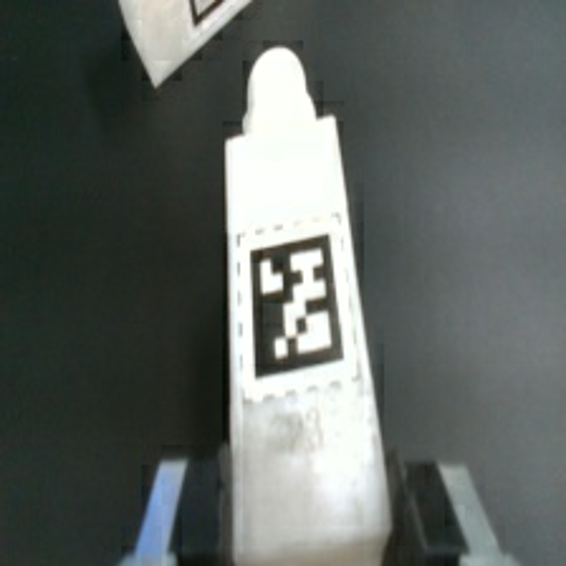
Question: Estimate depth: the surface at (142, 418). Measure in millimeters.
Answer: Looks like 121 millimeters.

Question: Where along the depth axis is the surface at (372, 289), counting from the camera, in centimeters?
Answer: Close to 12.7 centimeters.

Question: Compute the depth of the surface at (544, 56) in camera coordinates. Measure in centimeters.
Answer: 15.0 centimeters, roughly.

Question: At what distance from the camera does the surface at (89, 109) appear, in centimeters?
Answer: That's 16.7 centimeters.

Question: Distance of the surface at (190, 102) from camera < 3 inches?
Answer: nope

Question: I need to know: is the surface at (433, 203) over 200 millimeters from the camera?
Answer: nope

